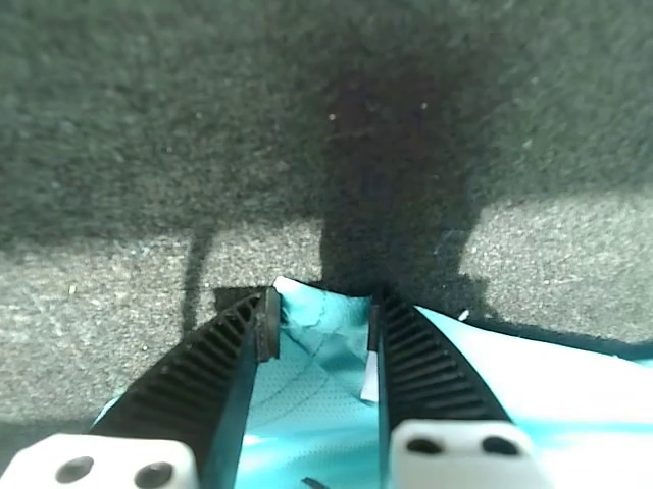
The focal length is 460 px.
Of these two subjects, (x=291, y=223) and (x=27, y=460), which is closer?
(x=27, y=460)

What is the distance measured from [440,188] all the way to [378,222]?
0.02m

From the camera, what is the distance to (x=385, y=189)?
0.12 meters

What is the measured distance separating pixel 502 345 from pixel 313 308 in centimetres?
6.2

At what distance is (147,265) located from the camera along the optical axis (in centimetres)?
13.0

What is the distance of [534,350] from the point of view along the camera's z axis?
0.490 feet

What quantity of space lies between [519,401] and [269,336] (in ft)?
0.31

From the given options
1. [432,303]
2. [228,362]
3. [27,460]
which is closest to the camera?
[27,460]

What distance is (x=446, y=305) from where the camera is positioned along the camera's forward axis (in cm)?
14.6

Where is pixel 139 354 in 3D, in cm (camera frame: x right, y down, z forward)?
(-5.8, 3.8, 15.4)

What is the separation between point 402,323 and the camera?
11.6 centimetres

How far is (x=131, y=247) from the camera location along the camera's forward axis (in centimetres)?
12.6

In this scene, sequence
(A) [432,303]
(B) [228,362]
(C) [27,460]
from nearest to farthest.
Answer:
(C) [27,460] < (B) [228,362] < (A) [432,303]

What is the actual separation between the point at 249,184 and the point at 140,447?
63 millimetres

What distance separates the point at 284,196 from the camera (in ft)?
0.39

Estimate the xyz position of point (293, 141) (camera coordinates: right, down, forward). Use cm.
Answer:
(-0.5, -2.3, 10.9)

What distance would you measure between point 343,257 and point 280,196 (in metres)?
0.03

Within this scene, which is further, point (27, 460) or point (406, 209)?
point (406, 209)

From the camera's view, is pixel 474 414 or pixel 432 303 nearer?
pixel 474 414

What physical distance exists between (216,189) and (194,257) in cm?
2.4

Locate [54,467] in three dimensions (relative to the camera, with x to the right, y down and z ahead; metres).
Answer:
(-0.040, 0.035, 0.071)

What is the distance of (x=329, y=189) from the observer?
11.8 cm

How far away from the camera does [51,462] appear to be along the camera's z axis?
0.235 feet
